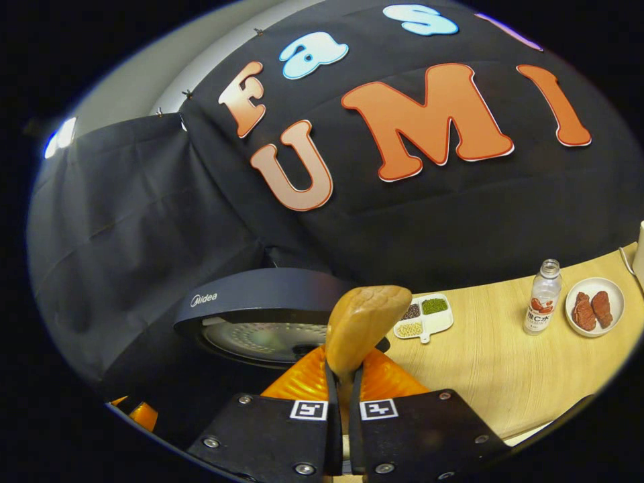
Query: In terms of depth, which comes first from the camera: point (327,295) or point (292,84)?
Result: point (327,295)
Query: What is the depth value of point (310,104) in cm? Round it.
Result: 52 centimetres
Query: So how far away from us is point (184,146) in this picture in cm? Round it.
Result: 86 centimetres
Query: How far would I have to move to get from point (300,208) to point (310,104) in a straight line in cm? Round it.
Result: 40 centimetres
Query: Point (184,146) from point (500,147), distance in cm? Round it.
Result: 130 centimetres
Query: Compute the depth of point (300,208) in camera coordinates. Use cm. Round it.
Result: 75 centimetres
